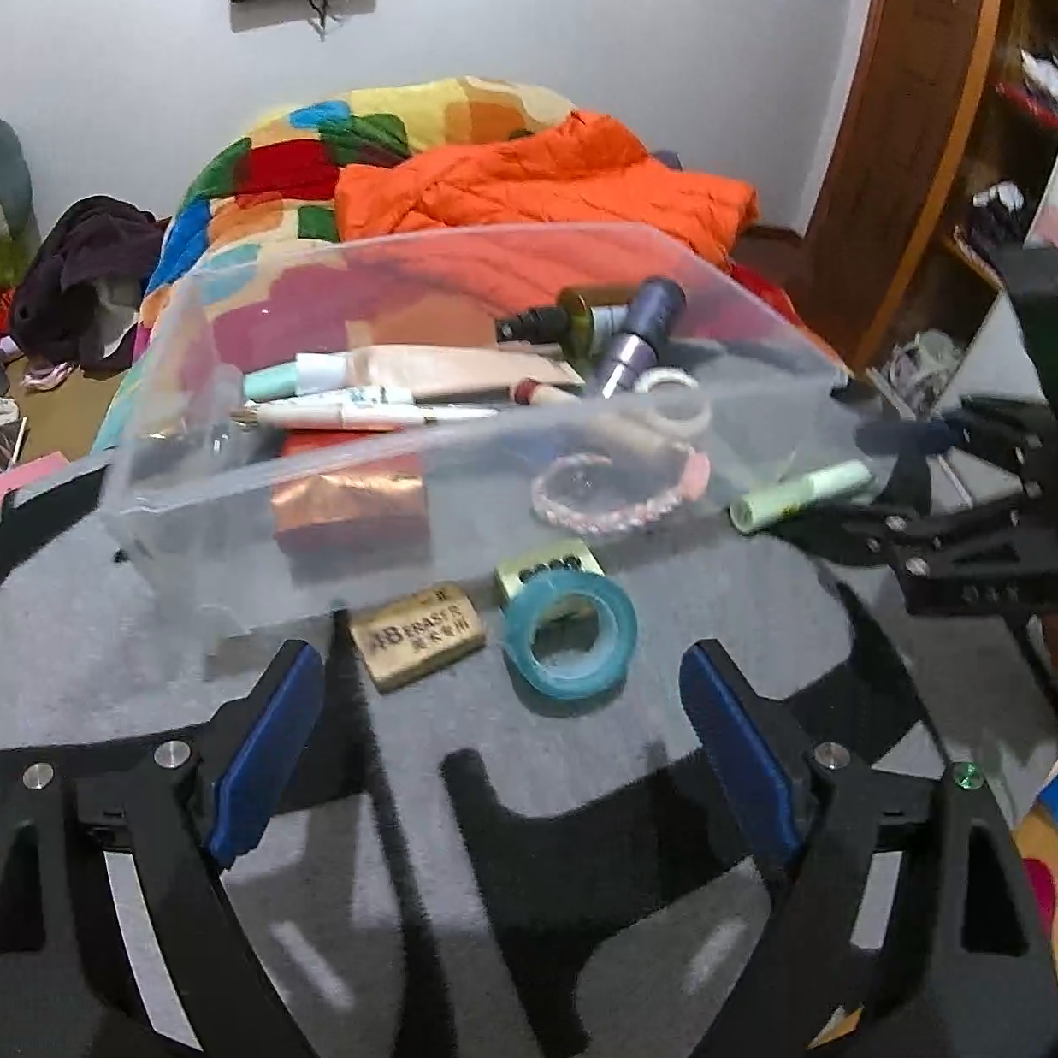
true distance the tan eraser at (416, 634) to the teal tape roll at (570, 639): 5.2 cm
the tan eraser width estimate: 2.6 cm
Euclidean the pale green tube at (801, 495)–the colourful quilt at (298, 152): 77.7 cm
